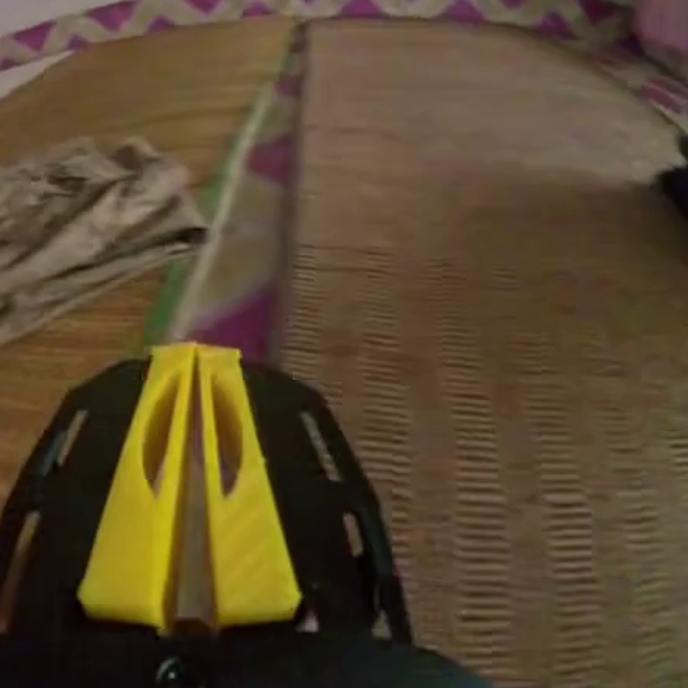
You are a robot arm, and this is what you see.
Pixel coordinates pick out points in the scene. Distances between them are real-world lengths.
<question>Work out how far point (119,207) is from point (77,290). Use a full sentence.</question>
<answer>In the real scene, point (119,207) and point (77,290) are separated by 12.1 cm, point to point.</answer>
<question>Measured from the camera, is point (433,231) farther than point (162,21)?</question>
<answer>No</answer>
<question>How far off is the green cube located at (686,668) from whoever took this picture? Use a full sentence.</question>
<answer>I don't see a green cube.</answer>
